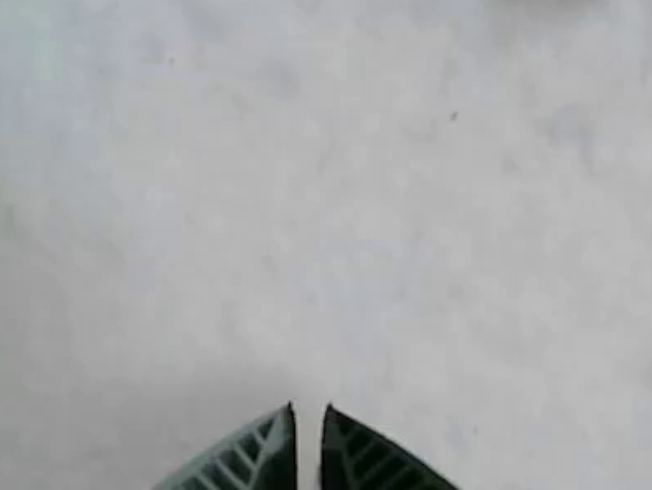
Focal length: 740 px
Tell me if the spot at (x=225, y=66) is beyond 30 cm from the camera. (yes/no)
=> no
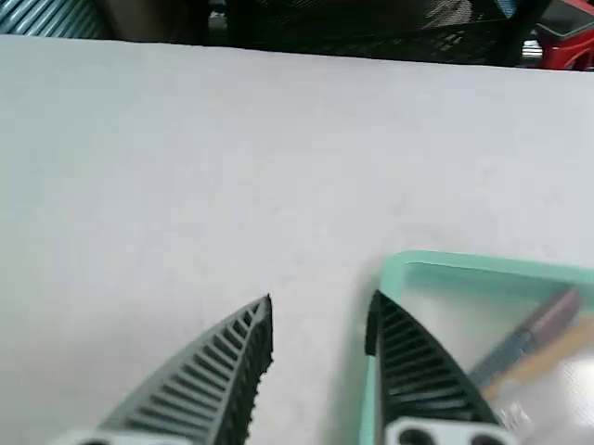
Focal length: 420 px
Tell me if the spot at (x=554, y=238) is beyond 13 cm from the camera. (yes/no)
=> yes
